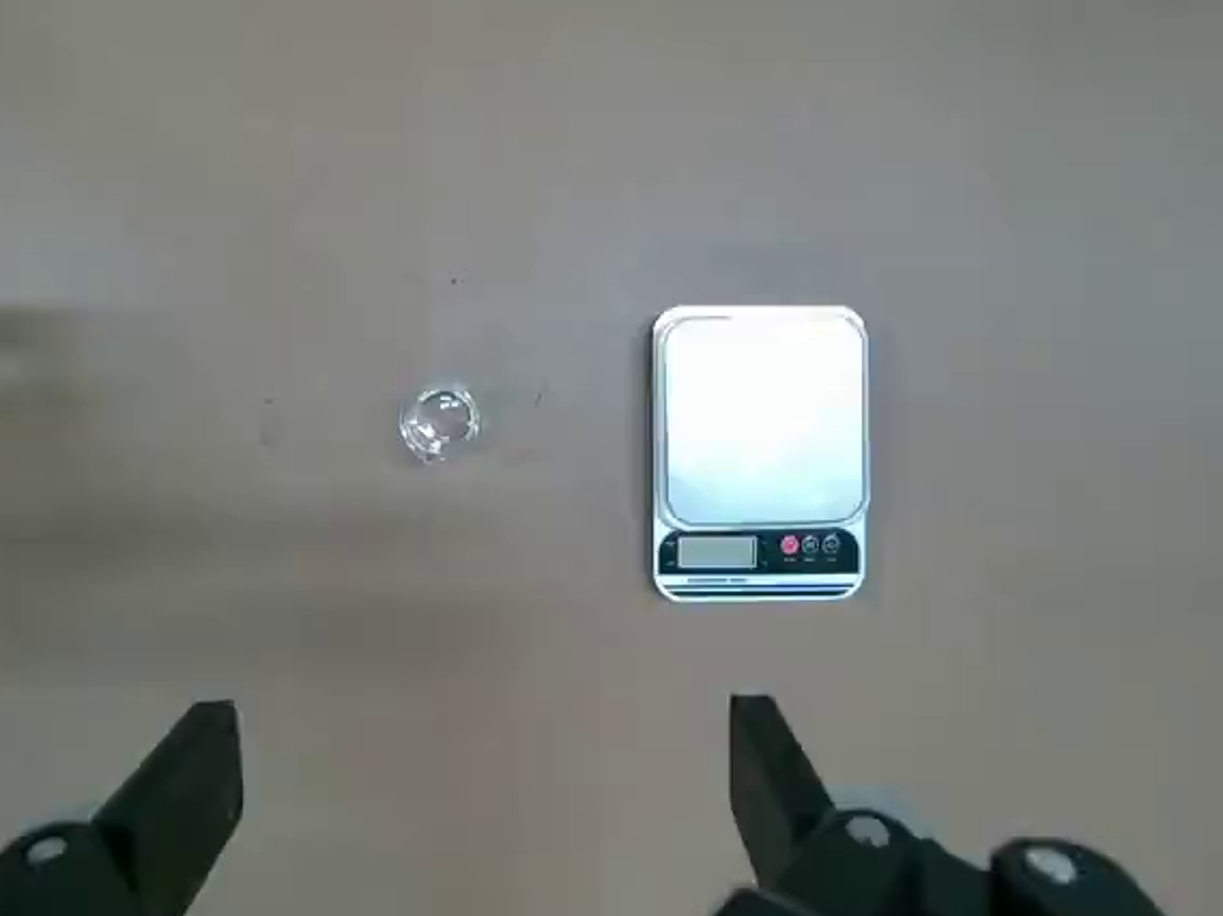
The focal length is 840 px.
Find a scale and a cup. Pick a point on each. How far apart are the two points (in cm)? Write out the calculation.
Scale: at (759, 450), depth ≈ 56.0 cm
Cup: at (437, 424), depth ≈ 58.7 cm
Offset across the image ≈ 22.1 cm
Depth offset = 58.7 - 56.0 = 2.7 cm
Total distance = √(offset across the image² + depth offset²) = √(22.1² + 2.7²) = 22.3 cm
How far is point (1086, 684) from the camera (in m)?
0.595
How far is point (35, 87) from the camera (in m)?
0.578
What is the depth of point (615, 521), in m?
0.590
